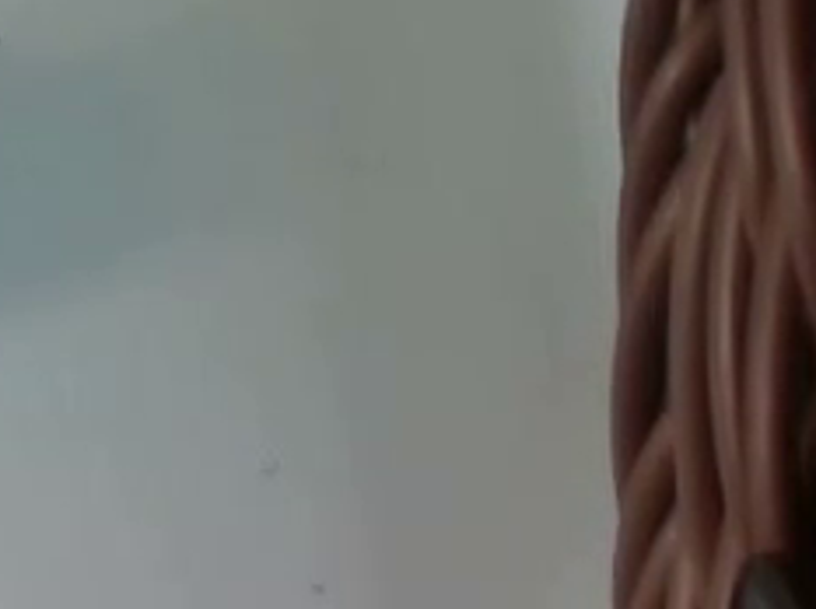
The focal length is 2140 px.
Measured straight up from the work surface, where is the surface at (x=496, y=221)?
It's 0.000 meters up.
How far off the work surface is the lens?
The camera is at 0.265 meters.
